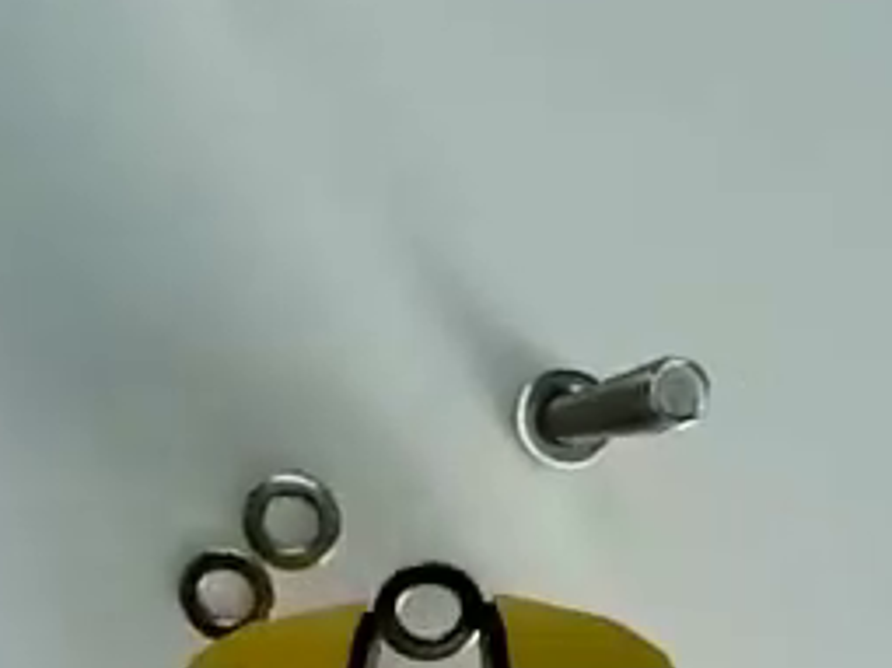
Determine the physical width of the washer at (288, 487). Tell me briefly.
The width of the washer at (288, 487) is 1.9 centimetres.
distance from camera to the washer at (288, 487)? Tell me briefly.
The scene depth at the washer at (288, 487) is 13.8 centimetres.
